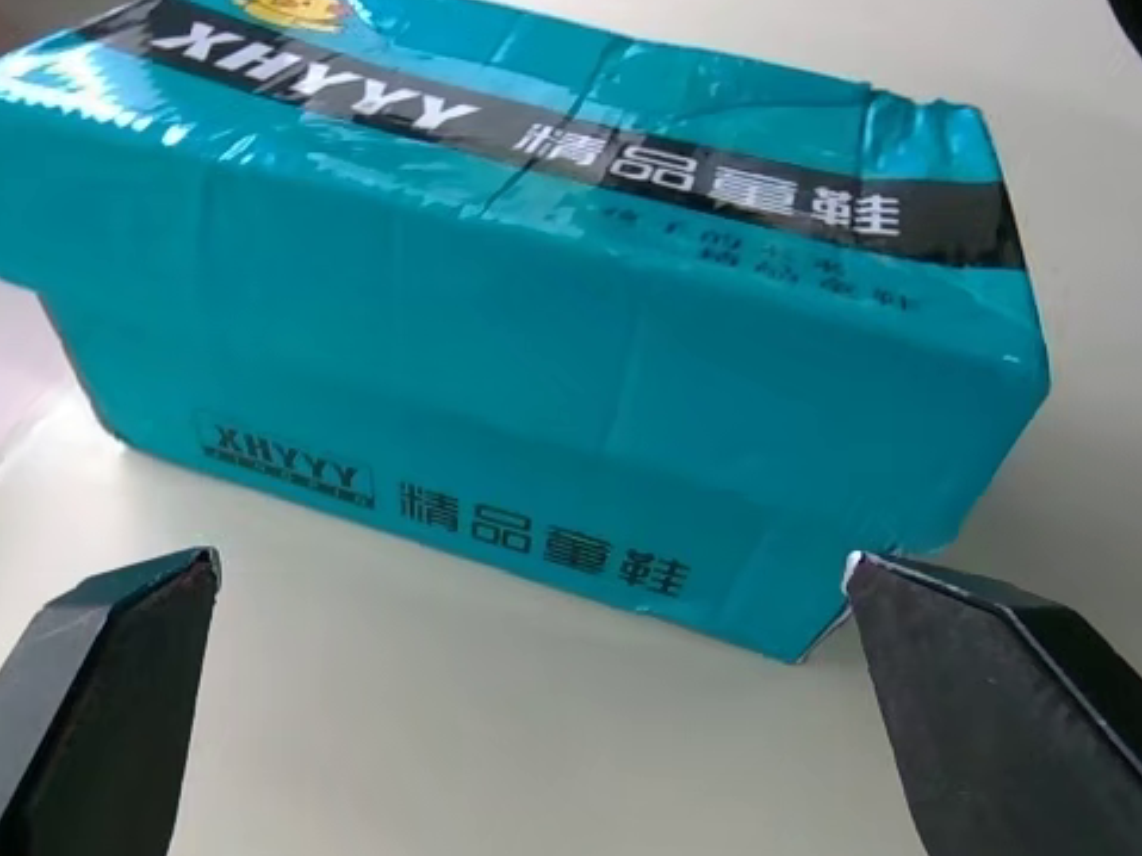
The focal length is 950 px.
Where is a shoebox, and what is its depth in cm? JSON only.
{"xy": [635, 325], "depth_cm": 18.3}
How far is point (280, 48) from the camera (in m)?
0.226
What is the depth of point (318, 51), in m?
0.227
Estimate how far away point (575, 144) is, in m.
0.205
